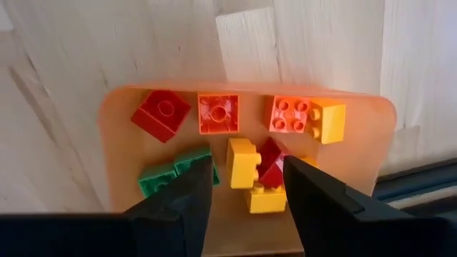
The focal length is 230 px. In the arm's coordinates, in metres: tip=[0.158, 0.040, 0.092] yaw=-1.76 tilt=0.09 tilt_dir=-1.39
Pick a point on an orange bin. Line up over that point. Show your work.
Orange bin: at (364, 154)
Where the gripper would land: (233, 121)
Error right in the picture ≈ 0.098 m
Error up in the picture ≈ -0.023 m
Picture right, in the arm's axes = (cos(yaw), sin(yaw)) = (cos(-1.76), sin(-1.76)) = (-0.188, -0.982)
Picture up, in the arm's axes = (-sin(yaw), cos(yaw)) = (0.982, -0.188)
Move = error right × picture right + error up × picture up = 0.098 × (-0.188, -0.982) + (-0.023) × (0.982, -0.188) = (-0.041, -0.092) m
New position = tip + move = (0.158, 0.040) + (-0.041, -0.092) = (0.117, -0.052) m
Distance to move = √((-0.041)² + (-0.092)²) = 0.101 m
Lined up before the move (within 0.02 m)? 0.101 ≥ 0.02, so no
